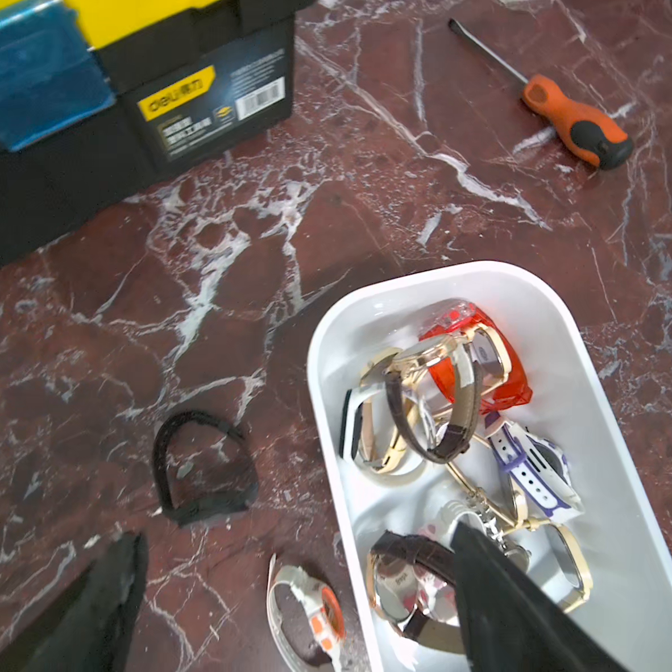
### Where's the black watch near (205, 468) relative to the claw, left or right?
left

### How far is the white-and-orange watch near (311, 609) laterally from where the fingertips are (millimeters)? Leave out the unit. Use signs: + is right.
8

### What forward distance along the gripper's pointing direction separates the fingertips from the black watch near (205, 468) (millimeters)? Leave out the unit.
137

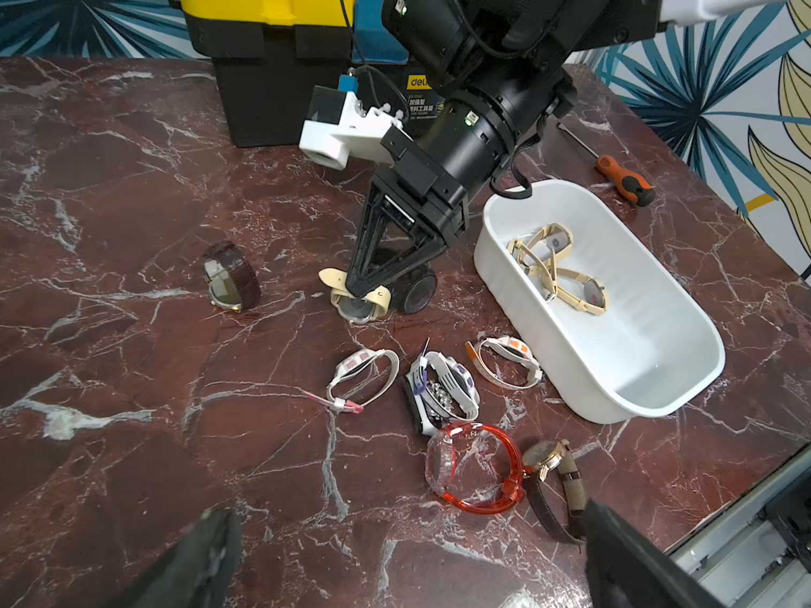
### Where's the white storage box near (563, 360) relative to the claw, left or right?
right

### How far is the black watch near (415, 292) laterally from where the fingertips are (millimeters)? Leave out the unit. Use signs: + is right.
6

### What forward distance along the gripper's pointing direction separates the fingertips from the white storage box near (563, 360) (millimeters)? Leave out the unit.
204

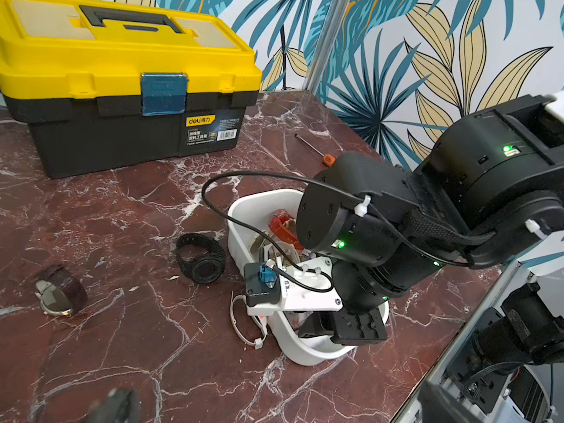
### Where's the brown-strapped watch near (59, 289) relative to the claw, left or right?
left

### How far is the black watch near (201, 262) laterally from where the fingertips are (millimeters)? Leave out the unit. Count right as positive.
-99

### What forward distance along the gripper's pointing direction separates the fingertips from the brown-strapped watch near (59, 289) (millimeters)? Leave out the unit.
172

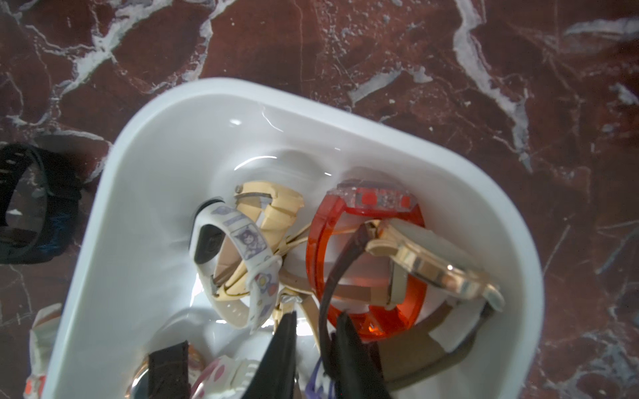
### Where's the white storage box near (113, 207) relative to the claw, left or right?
left

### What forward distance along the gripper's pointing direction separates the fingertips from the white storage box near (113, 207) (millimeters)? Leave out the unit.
21

